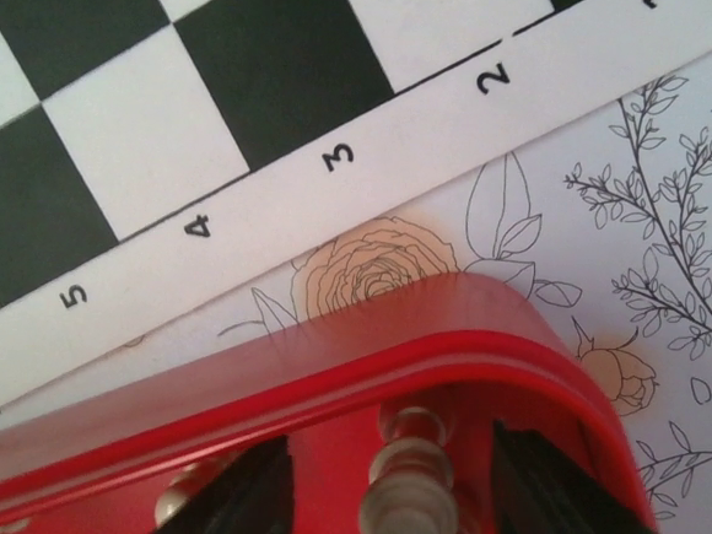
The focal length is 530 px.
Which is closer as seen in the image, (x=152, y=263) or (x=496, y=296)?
(x=496, y=296)

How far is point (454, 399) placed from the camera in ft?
0.385

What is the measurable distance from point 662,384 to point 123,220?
13.3cm

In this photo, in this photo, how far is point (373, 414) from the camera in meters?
0.124

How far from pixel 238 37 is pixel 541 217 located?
0.078 metres

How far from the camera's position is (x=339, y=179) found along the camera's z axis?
4.73 inches

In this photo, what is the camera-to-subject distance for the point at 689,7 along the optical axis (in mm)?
104

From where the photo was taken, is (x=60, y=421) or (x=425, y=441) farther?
(x=60, y=421)

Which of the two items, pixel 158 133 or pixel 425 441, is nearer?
pixel 425 441

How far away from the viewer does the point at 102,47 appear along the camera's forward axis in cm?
12.4

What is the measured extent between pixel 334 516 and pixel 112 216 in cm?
9.1

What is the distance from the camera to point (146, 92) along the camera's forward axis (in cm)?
12.4

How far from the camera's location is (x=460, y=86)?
11.3cm

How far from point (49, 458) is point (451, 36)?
0.354ft

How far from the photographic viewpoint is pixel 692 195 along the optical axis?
110 mm

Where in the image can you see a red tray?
(238, 371)

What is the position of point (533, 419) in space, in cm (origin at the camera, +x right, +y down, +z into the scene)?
(4.1, 3.5, 11.7)

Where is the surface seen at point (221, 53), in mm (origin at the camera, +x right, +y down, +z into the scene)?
(-30, -48, 120)

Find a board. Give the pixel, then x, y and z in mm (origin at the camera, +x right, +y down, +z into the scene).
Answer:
(116,124), at (-55, -33, 126)
